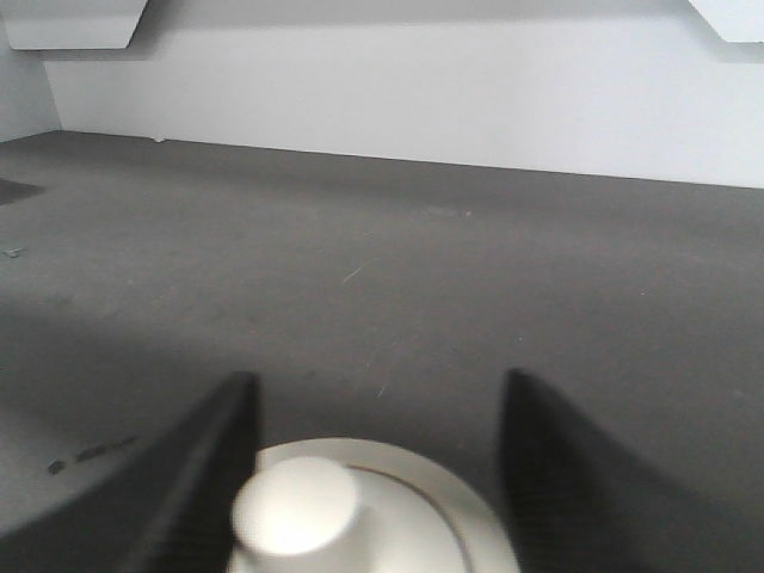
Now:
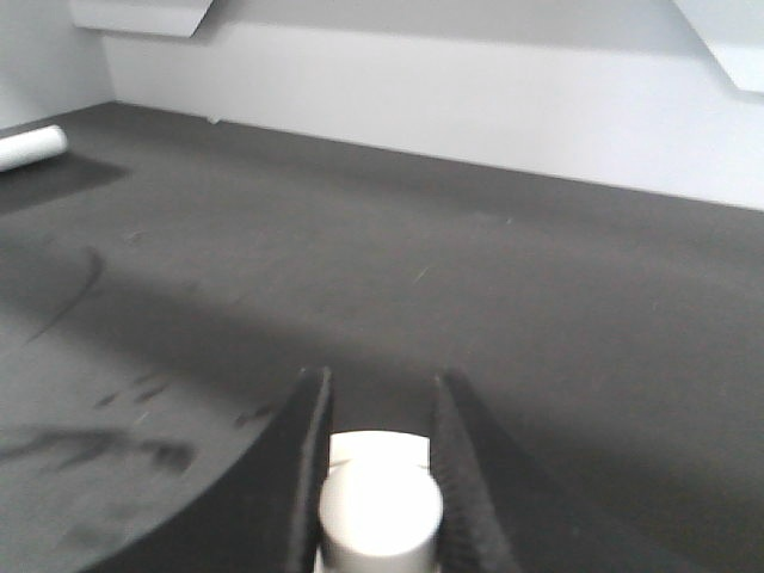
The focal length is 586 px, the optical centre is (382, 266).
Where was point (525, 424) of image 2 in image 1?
[460, 451]
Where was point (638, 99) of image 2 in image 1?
[612, 70]
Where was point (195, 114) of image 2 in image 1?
[138, 135]
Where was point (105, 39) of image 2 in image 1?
[47, 64]
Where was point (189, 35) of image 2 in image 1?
[124, 46]
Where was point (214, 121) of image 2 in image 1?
[158, 140]
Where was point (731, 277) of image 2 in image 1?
[740, 259]
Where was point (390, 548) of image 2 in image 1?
moved
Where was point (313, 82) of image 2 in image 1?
[257, 88]
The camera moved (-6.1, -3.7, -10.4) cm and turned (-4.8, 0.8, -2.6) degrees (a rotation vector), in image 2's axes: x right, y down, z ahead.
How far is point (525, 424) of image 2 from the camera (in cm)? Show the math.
Same point in image 1: (460, 451)
Lens distortion: small
Corrected for the turn = (460, 451) rotated by (4.8, -0.8, 2.6) degrees = (443, 401)
Disparity in x = 443 - 525 = -82 px
Pixels from centre = 443 - 382 = 61 px
Depth = (focal length * move right - pixels from centre * move ahead) / disparity = (586 * (-6.1) - 61 * (-10.4)) / (-82) = (-3574.6 - (-634.4)) / (-82) = -2940.2 / (-82) = 35.9 cm
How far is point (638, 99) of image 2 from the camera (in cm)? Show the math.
Same point in image 1: (612, 70)
Lens distortion: small
Corrected for the turn = (612, 70) rotated by (4.8, -0.8, 2.6) degrees = (620, 26)
Disparity in y = 26 - 99 = -73 px
Pixels from centre = 26 - 266 = -240 px
Depth = (focal length * move down - pixels from centre * move ahead) / disparity = (586 * (-3.7) - (-240) * (-10.4)) / (-73) = (-2168.2 - 2496) / (-73) = -4664.2 / (-73) = 63.9 cm
